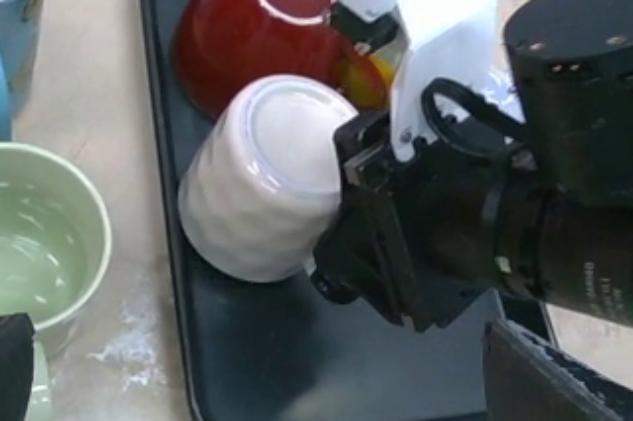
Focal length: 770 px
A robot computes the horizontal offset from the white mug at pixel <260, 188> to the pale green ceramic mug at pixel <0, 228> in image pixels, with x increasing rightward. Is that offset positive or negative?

negative

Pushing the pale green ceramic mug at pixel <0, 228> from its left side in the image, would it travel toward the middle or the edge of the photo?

the middle

